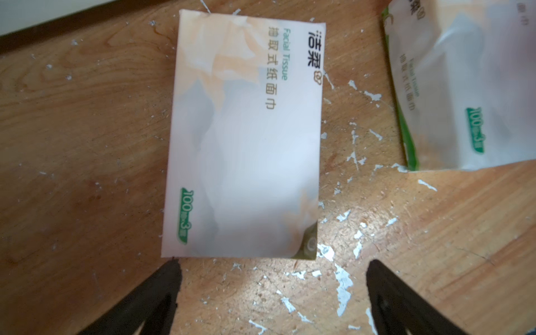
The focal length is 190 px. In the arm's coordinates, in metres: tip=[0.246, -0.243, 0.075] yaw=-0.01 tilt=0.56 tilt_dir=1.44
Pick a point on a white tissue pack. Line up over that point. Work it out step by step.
White tissue pack: at (244, 161)
Spot straight below the gripper: (270, 265)
Offset right in the picture ≈ -0.014 m
Offset up in the picture ≈ 0.052 m
Picture right, in the arm's axes = (cos(yaw), sin(yaw)) = (cos(-0.01), sin(-0.01)) = (1.000, -0.010)
Picture up, in the arm's axes = (-sin(yaw), cos(yaw)) = (0.010, 1.000)
Move = offset right * picture right + offset up * picture up = -0.014 * (1.000, -0.010) + 0.052 * (0.010, 1.000) = (-0.013, 0.052) m
Target = tip + move = (0.246, -0.243) + (-0.013, 0.052) = (0.233, -0.191) m
Length of the move = sqrt((-0.013)^2 + 0.052^2) = 0.054 m
Lined up before the move (within 0.02 m)? 0.054 >= 0.02, so no
